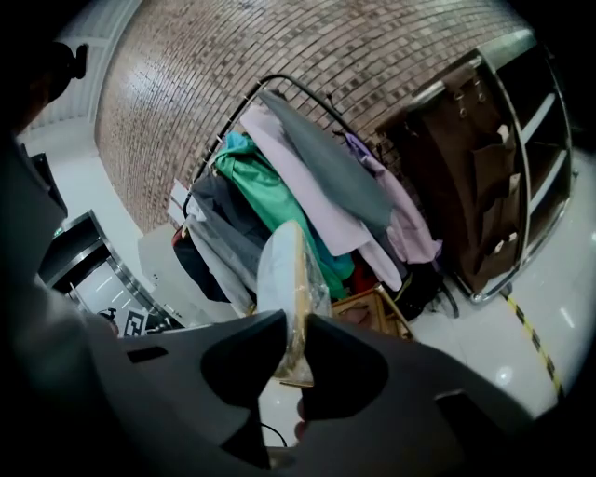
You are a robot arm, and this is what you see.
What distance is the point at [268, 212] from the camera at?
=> 0.421m
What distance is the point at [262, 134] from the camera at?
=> 0.323m
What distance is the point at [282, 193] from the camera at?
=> 0.406m
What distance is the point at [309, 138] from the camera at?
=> 0.295m
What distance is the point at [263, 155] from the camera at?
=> 0.429m
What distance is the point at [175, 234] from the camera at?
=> 0.653m
